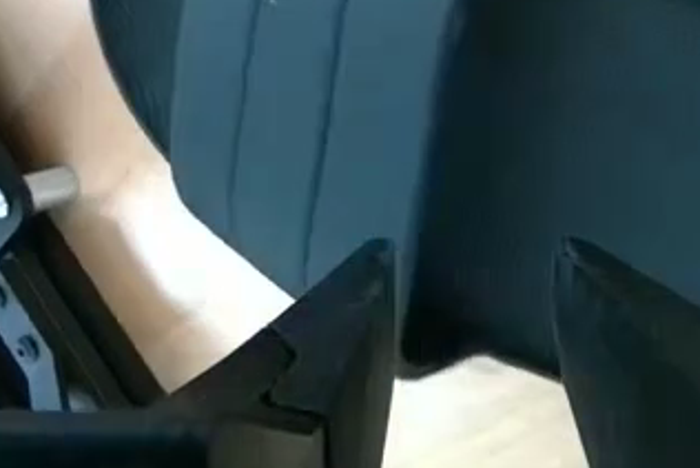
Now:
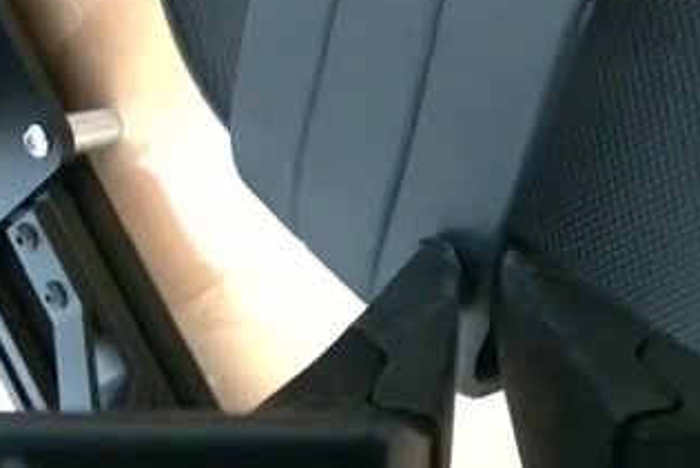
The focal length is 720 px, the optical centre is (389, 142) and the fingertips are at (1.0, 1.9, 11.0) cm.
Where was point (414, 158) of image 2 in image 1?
[322, 167]
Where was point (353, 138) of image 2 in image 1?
[271, 157]
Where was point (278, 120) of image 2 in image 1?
[207, 151]
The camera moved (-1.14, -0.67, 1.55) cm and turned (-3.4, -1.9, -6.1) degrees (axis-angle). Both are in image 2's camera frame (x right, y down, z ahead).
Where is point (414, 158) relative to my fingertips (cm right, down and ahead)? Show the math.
Match in image 1: (322, 167)
Lens distortion: small
With the camera's turn undone = (322, 167) rotated by (3.4, 1.9, 6.1) degrees = (346, 118)
Parallax in x = 346 - 414 = -68 px
Pixels from centre = 346 - 389 = -43 px
Depth = (focal length * move right - pixels from centre * move ahead) / parallax = (720 * (-1.14) - (-43) * 1.55) / (-68) = (-820.8 - (-66.65)) / (-68) = -754.15 / (-68) = 11.1 cm
Right of the camera = (x - centre x) * depth / focal length = (414 - 389) * 11.1 / 720 = 0.4 cm
Down from the camera = (y - centre y) * depth / focal length = (158 - 142) * 11.1 / 720 = 0.2 cm
Offset = (right, down, depth) - fingertips = (0.4, 0.2, 11.1) - (1.0, 1.9, 11.0) = (-0.6, -1.7, 0.1) cm
Between the fingers? maybe
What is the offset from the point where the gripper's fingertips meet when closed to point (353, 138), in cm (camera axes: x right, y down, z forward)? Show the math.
Match in image 1: (271, 157)
Lens distortion: small
With the camera's turn undone = (271, 157) rotated by (3.4, 1.9, 6.1) degrees = (297, 103)
Parallax in x = 297 - 353 = -56 px
Pixels from centre = 297 - 389 = -92 px
Depth = (focal length * move right - pixels from centre * move ahead) / parallax = (720 * (-1.14) - (-92) * 1.55) / (-56) = (-820.8 - (-142.6)) / (-56) = -678.2 / (-56) = 12.1 cm
Right of the camera = (x - centre x) * depth / focal length = (353 - 389) * 12.1 / 720 = -0.6 cm
Down from the camera = (y - centre y) * depth / focal length = (138 - 142) * 12.1 / 720 = -0.1 cm
Offset = (right, down, depth) - fingertips = (-0.6, -0.1, 12.1) - (1.0, 1.9, 11.0) = (-1.6, -2.0, 1.1) cm
Between the fingers? no
